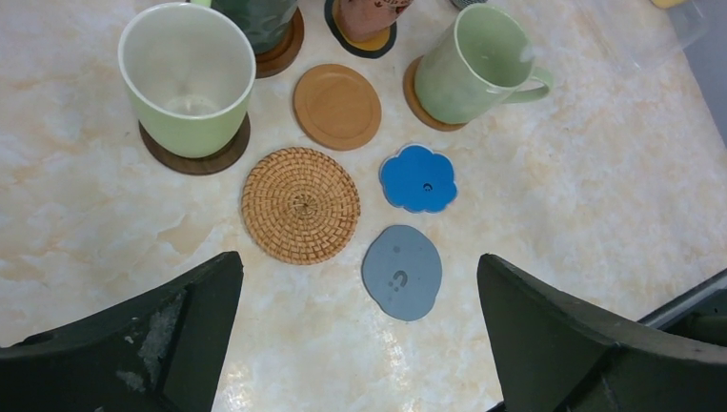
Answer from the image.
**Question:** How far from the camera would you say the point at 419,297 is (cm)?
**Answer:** Approximately 39.5 cm

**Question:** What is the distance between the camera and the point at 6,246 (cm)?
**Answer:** Approximately 28.7 cm

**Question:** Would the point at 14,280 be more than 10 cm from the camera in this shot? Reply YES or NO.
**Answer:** YES

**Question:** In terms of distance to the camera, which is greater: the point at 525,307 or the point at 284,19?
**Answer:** The point at 284,19

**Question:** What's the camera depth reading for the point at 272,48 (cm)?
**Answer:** Approximately 38.8 cm

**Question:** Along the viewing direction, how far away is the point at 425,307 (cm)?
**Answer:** Approximately 39.5 cm

